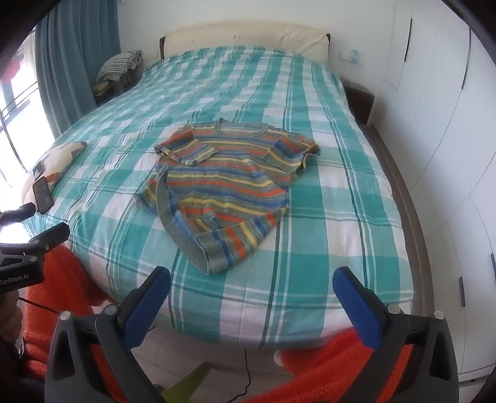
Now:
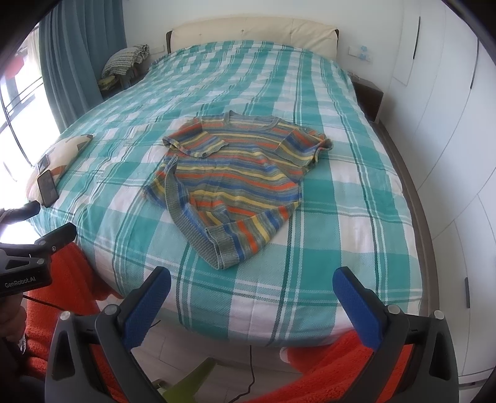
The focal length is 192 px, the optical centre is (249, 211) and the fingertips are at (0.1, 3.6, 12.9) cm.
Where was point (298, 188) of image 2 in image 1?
[286, 194]
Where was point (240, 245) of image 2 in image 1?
[229, 250]
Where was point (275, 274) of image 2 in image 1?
[264, 279]
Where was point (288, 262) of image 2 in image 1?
[276, 267]
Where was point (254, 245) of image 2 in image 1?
[243, 251]
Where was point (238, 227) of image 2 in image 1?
[227, 234]
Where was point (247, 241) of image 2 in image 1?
[236, 247]
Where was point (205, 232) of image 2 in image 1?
[195, 239]
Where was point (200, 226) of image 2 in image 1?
[190, 232]
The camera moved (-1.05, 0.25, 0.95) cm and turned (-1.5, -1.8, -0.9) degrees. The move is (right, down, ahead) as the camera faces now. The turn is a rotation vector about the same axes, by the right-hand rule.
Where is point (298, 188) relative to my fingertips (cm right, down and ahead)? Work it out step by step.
In image 1: (286, 194)
Lens distortion: small
Without the rotation = (286, 194) rotated by (1.5, 1.8, 0.9) degrees = (293, 189)
Disparity in x = 293 - 298 = -5 px, too small to triangulate
Depth by eye ≈ 36.1 cm
Right of the camera ≈ 9.5 cm
Down from the camera ≈ -4.6 cm
From the fingertips = (right, down, depth) - fingertips = (9.5, -4.6, 36.1) - (0.1, 3.6, 12.9) = (9.4, -8.2, 23.2) cm
Between the fingers? no
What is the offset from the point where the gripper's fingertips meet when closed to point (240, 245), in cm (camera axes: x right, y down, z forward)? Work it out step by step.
In image 1: (229, 250)
Lens distortion: small
Without the rotation = (229, 250) rotated by (1.5, 1.8, 0.9) degrees = (235, 244)
Disparity in x = 235 - 240 = -5 px, too small to triangulate
Depth by eye ≈ 31.0 cm
Right of the camera = (x - centre x) · depth / focal length = (240 - 249) · 31.0 / 192 = -1.5 cm
Down from the camera = (y - centre y) · depth / focal length = (245 - 211) · 31.0 / 192 = 5.5 cm
From the fingertips = (right, down, depth) - fingertips = (-1.5, 5.5, 31.0) - (0.1, 3.6, 12.9) = (-1.6, 1.9, 18.1) cm
Between the fingers? no
